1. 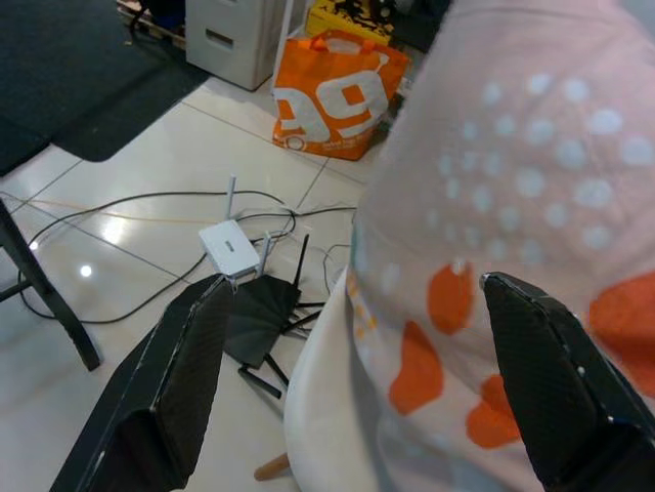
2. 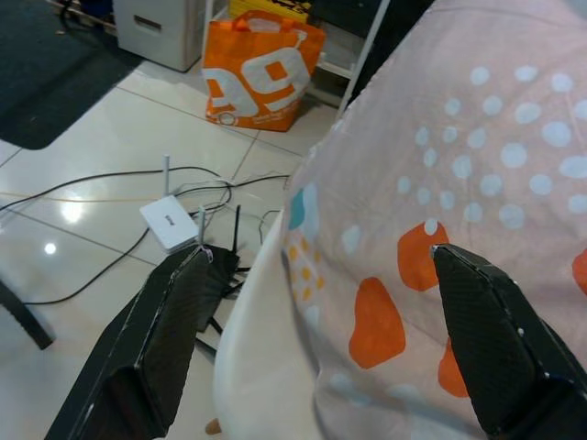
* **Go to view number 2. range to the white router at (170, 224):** 96.7 centimetres
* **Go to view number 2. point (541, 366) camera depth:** 6.9 centimetres
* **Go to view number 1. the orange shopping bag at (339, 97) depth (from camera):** 116.6 centimetres
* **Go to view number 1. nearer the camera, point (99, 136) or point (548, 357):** point (548, 357)
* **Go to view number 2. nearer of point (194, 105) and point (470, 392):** point (470, 392)
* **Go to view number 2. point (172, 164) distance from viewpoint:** 111.6 centimetres
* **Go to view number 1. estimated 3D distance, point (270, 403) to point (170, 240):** 45.9 centimetres
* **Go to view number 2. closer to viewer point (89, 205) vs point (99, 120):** point (89, 205)
